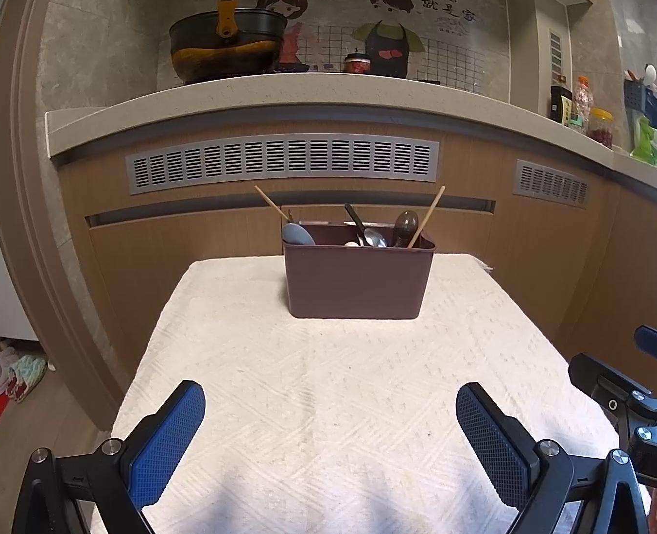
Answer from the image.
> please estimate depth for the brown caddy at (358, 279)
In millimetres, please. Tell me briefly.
Around 366 mm.
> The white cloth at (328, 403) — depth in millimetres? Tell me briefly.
I'd estimate 269 mm.
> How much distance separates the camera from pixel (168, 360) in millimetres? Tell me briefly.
Roughly 306 mm.
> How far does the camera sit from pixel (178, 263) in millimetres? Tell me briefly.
561 mm from the camera.
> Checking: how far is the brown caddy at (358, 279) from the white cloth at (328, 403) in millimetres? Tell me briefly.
Estimated: 156 mm.
